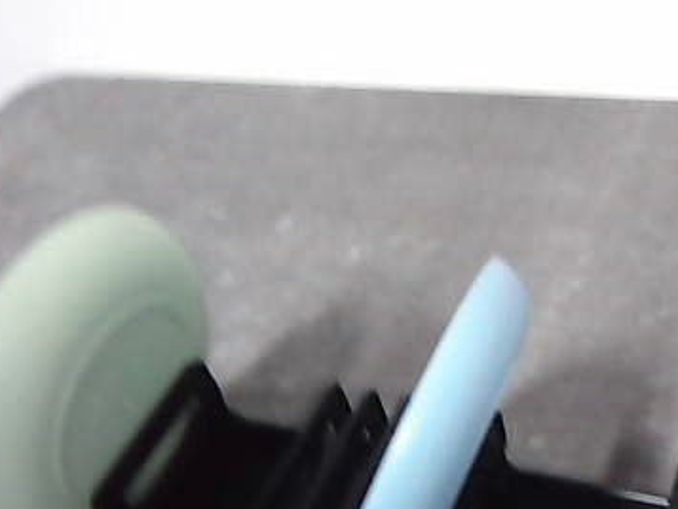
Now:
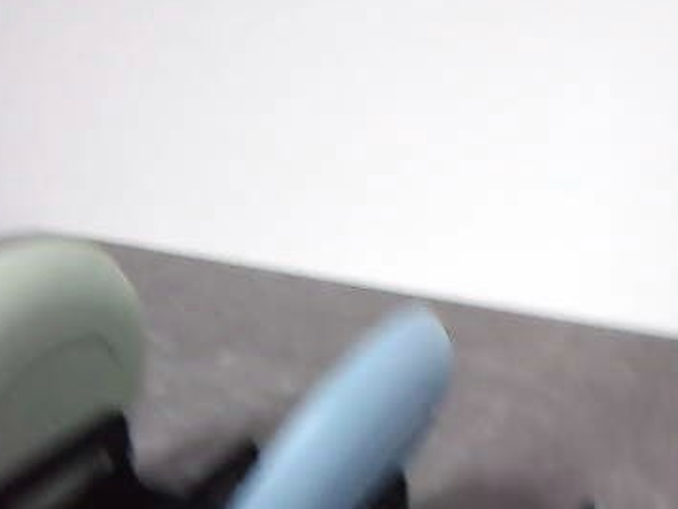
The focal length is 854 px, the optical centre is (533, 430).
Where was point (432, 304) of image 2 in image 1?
[486, 103]
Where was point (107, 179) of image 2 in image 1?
[104, 3]
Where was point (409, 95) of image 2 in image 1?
out of view
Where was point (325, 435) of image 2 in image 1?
[413, 486]
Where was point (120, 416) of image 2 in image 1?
[201, 365]
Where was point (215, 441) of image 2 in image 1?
[297, 339]
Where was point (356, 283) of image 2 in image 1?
[400, 88]
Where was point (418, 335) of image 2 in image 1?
[490, 327]
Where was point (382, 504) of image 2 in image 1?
[481, 451]
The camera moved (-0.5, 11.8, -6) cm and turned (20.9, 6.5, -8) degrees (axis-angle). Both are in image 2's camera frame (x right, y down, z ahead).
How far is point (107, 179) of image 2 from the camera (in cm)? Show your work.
In image 1: (104, 3)
Lens distortion: small
With the camera's turn undone = (104, 3) rotated by (-20.9, -6.5, 8) degrees = (75, 275)
Disparity in y = 275 - 179 = 96 px
Pixels from centre = 275 - 430 = -155 px
Depth = (focal length * move down - pixels from centre * move ahead) / disparity = (854 * 11.8 - (-155) * (-6)) / 96 = (10077.2 - 930) / 96 = 9147.2 / 96 = 95.3 cm
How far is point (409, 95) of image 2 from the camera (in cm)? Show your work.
In image 1: out of view, so can't triangulate
Depth by eye ~ 80.7 cm
